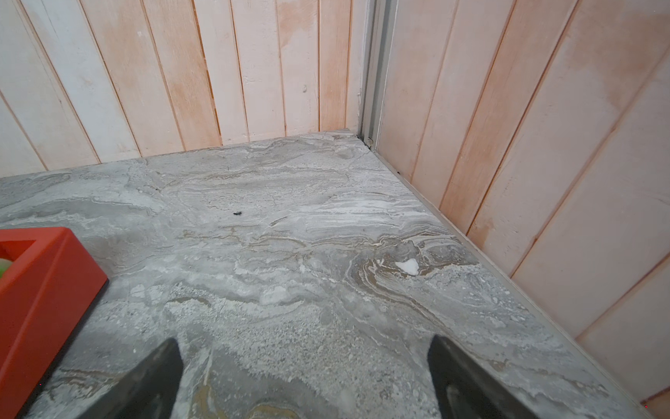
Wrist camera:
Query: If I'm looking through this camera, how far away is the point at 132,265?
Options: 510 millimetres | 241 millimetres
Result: 241 millimetres
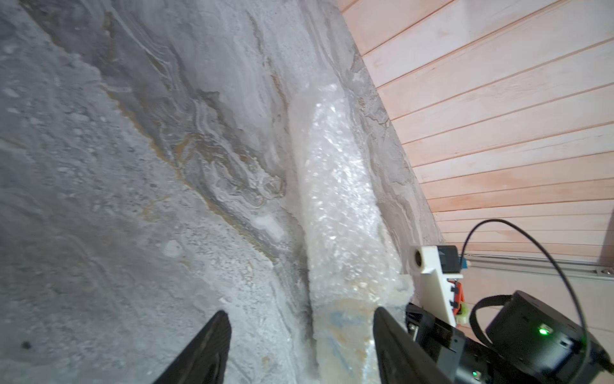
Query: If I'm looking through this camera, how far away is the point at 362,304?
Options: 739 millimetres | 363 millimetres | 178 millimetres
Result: 178 millimetres
